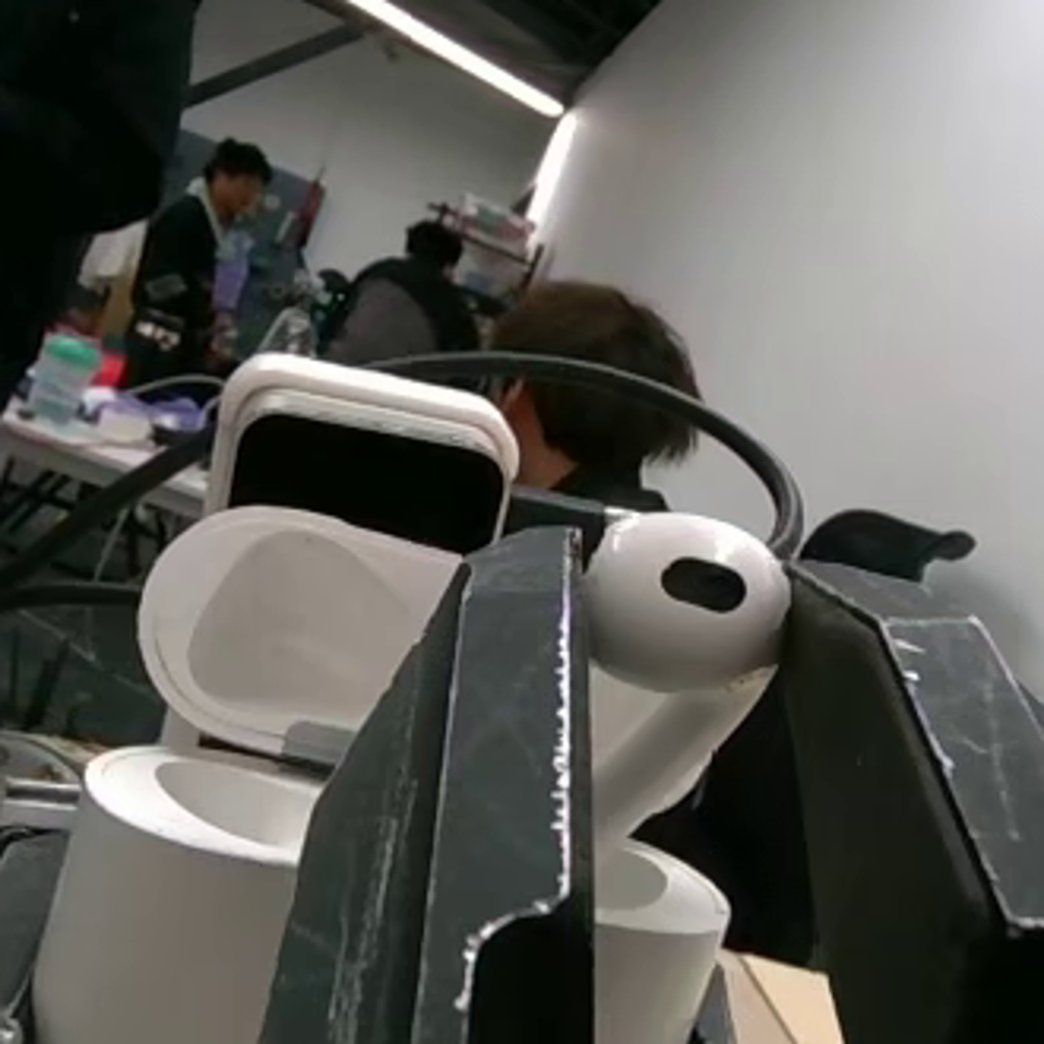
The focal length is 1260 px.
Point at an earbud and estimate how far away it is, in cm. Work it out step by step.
Location: (688, 593)
Edge pixels: (688, 517), (688, 688)
Span in pixels = 688 - 517 = 171 px
Physical span ≈ 1.4 cm
Distance from the camera = focal length * physical span / span in pixels = 1260 * 1.4 / 171 = 10.3 cm
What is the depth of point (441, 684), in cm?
7.3
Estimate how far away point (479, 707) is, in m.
0.07
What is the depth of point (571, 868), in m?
0.06
